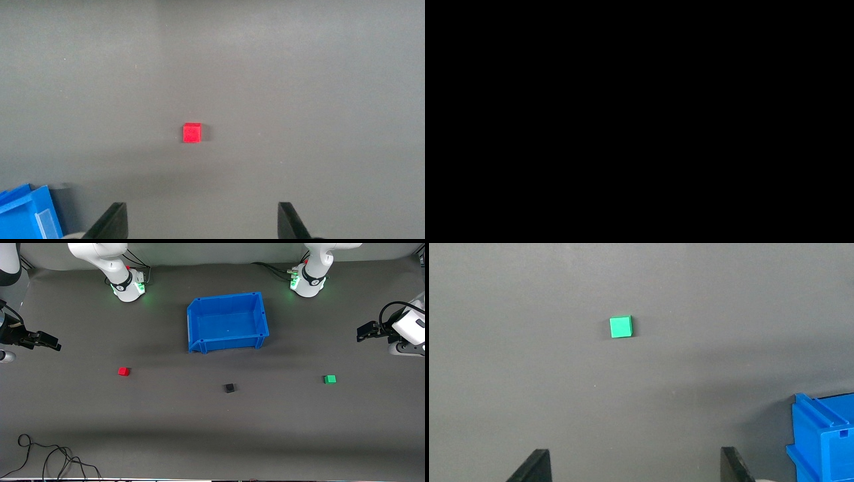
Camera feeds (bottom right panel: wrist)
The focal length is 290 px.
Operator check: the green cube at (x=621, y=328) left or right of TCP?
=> Left.
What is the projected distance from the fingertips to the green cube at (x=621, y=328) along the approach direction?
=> 37 centimetres.
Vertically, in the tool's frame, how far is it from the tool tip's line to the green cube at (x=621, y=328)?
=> 8 centimetres up.
